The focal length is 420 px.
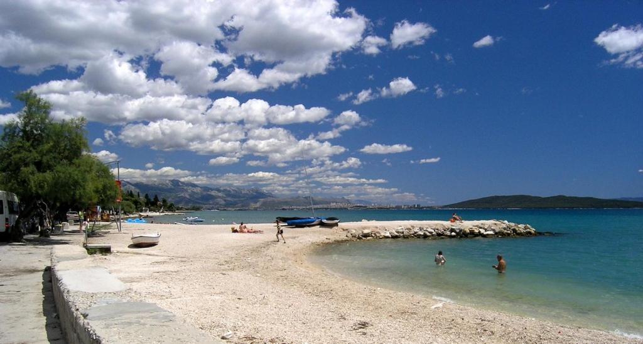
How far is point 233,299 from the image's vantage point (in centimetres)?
1009

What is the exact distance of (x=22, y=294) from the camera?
9.45 meters

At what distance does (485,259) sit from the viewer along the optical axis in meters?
25.8

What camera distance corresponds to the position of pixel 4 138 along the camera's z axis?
20.6 meters

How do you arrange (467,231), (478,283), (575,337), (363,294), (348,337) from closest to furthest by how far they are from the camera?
(348,337) → (575,337) → (363,294) → (478,283) → (467,231)

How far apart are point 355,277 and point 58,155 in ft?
53.0

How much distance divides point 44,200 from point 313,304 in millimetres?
20038

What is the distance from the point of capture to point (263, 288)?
12188 millimetres

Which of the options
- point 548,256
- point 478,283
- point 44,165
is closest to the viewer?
point 478,283

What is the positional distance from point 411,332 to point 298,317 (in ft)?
7.50

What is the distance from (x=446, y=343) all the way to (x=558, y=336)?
2944mm

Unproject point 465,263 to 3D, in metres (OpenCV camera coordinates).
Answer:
(8.00, 5.05, 23.30)

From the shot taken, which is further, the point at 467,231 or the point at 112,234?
the point at 467,231

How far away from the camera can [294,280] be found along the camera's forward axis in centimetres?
1470

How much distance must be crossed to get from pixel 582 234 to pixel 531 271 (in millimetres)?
37538

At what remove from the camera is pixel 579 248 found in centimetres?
3444

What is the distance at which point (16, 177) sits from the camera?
19.7m

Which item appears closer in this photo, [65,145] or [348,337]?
[348,337]

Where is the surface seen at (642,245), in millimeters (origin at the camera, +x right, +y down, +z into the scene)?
(28875, 6618, 37812)

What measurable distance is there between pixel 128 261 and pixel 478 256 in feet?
68.2

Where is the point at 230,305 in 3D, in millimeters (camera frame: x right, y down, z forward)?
(-2022, 2946, 9289)

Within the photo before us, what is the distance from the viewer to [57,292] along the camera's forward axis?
26.1 feet

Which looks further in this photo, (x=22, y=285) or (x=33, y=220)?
(x=33, y=220)
